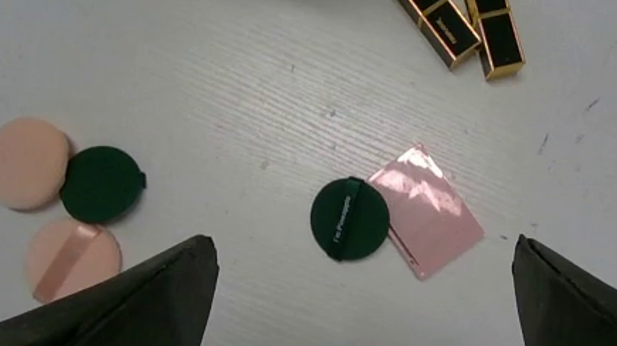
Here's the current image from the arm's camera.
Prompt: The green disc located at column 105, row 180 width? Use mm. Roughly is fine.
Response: 51 millimetres

